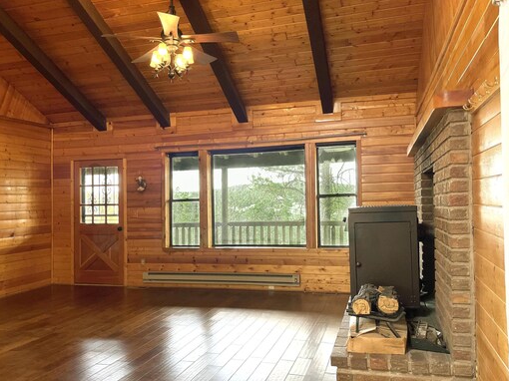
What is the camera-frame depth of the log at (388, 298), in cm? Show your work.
Edge pixels: (388, 286), (388, 315)
Actual size parallel to the image plane ≈ 19.0 cm
Apparent size = 315 - 286 = 29 px
Focal length ≈ 450 px
Distance from the camera = focal length * actual size / apparent size = 450 * 19.0 / 29 = 294.8 cm
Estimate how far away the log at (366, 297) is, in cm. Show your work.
Edge pixels: (364, 284), (364, 315)
Actual size parallel to the image plane ≈ 21.4 cm
Apparent size = 315 - 284 = 31 px
Distance from the camera = focal length * actual size / apparent size = 450 * 21.4 / 31 = 310.6 cm
